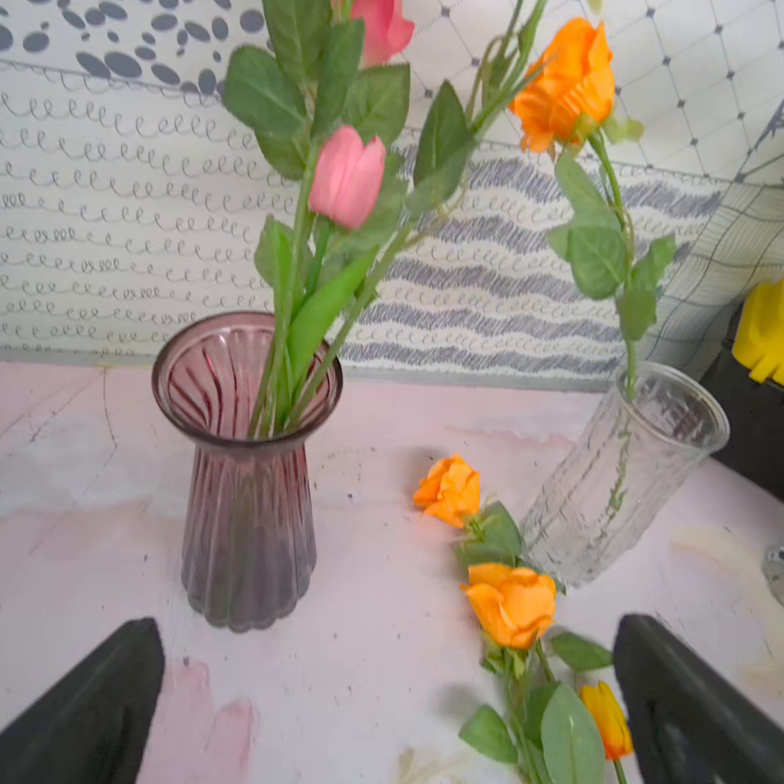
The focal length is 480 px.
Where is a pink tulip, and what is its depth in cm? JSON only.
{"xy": [351, 165], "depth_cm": 22.8}
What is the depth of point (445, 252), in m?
0.523
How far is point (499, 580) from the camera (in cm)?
37.3
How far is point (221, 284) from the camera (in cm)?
51.6
